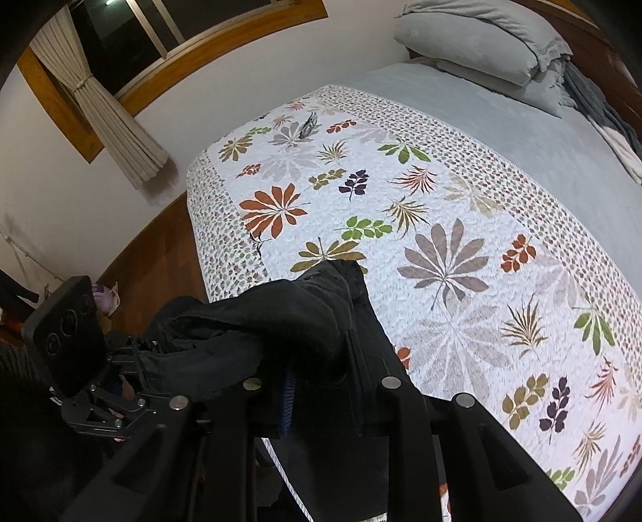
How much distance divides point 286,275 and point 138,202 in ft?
4.818

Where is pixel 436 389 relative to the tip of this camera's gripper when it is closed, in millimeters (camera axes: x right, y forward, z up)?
(166, 170, -129)

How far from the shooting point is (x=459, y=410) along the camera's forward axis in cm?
6.2

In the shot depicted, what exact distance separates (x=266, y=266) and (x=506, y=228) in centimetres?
50.2

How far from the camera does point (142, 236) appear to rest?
1.438 meters

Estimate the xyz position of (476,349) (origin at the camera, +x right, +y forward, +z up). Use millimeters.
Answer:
(237, 308, -115)

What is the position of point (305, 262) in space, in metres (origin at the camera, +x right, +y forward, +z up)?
(-0.028, 0.471, 0.023)

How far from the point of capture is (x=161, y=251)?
4.785ft

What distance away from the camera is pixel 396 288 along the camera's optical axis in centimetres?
40.2

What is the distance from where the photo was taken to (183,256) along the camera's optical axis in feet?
4.452

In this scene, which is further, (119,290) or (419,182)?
(119,290)

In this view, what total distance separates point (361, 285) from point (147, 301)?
1.475m

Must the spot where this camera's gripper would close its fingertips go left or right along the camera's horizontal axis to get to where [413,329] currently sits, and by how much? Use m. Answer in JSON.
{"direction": "right", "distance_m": 0.144}

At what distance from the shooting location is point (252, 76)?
1.062m

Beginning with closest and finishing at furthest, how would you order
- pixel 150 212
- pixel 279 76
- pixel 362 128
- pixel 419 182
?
pixel 419 182 → pixel 362 128 → pixel 279 76 → pixel 150 212

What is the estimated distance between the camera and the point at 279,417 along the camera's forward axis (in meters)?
0.071

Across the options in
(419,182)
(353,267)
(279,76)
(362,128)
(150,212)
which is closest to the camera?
(353,267)

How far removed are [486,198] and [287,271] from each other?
18.07 inches

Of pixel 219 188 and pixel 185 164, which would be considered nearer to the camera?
pixel 219 188

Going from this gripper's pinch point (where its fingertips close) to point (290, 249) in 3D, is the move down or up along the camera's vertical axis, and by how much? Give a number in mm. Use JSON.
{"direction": "up", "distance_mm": 86}

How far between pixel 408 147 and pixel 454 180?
16.2 centimetres

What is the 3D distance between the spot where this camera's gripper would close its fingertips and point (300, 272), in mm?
337

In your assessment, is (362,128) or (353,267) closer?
(353,267)

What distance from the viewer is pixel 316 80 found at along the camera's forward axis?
1.253 meters

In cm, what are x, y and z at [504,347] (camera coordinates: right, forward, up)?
(28.6, 29.0, -11.4)

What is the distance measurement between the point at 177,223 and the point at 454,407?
1.864 metres

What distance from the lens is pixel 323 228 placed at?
1.640 ft
